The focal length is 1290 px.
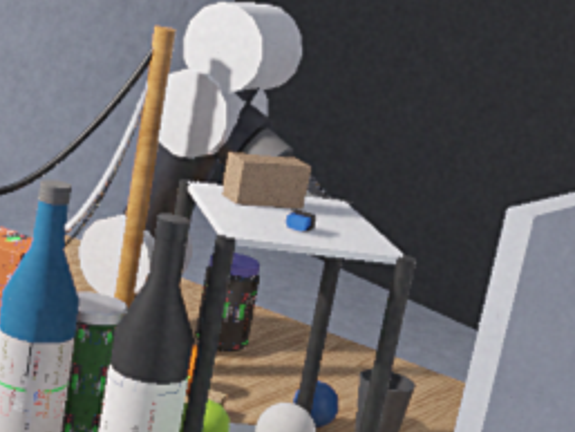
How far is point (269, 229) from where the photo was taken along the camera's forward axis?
4.184 ft

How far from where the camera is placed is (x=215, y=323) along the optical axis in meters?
1.225

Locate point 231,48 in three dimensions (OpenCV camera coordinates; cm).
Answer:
(-6.7, -20.0, 156.0)

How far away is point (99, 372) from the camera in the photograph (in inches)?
54.60

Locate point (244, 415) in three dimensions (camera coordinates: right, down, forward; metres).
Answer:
(-0.052, 0.243, 1.562)

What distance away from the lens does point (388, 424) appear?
150.5 cm

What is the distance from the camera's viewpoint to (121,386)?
1.203 meters

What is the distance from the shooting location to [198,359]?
1235mm

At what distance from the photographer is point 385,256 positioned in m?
1.259

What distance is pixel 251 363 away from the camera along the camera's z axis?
68.77 inches

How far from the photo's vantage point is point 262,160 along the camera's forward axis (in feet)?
4.481
